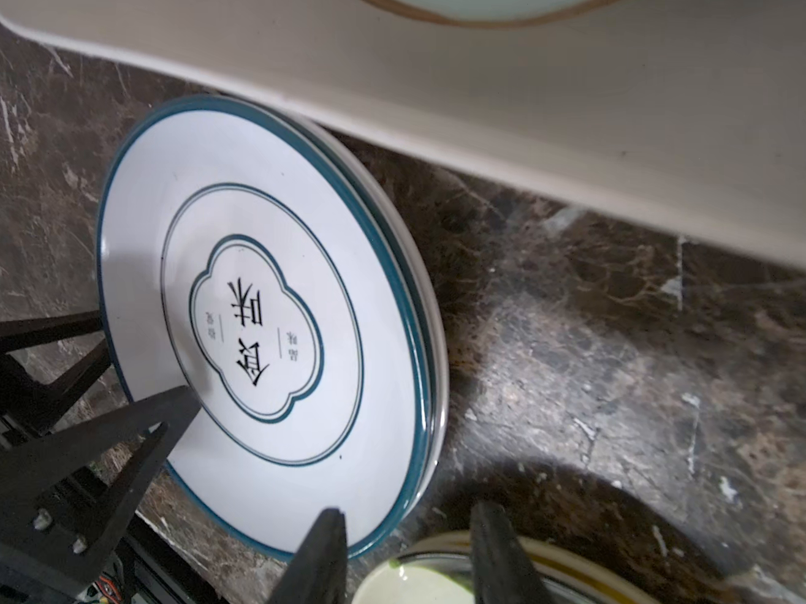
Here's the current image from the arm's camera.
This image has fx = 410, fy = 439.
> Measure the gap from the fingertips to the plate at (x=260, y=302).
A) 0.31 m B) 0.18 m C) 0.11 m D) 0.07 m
C
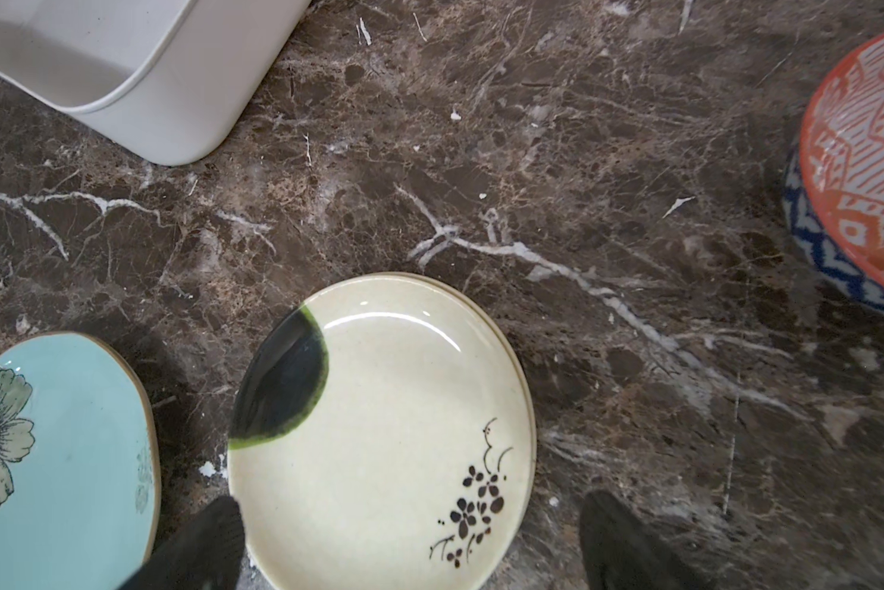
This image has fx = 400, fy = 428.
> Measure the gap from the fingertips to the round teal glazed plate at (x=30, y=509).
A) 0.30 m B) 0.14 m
A
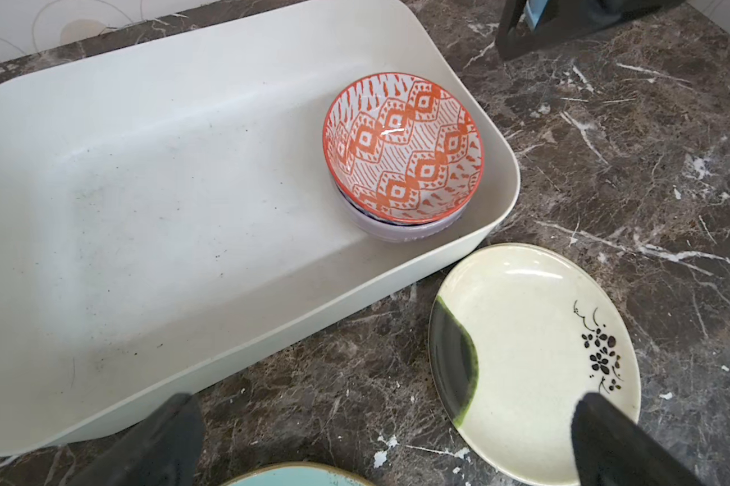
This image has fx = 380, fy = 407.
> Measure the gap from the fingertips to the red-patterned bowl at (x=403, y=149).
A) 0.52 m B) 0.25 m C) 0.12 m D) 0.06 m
B
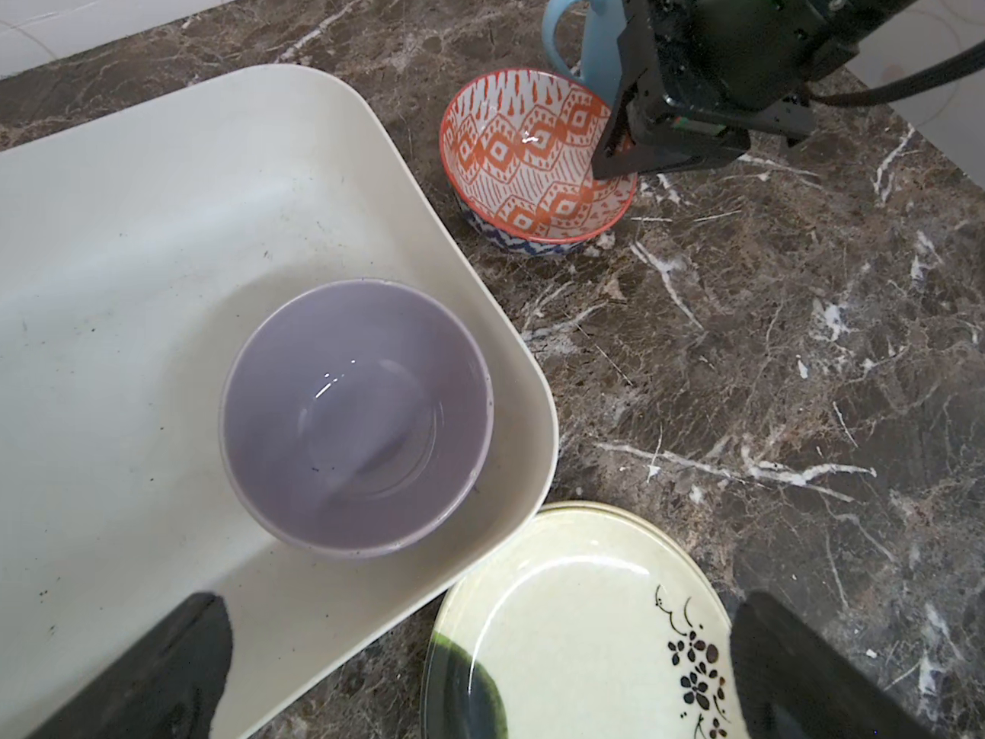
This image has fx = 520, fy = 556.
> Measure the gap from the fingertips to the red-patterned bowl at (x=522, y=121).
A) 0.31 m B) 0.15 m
A
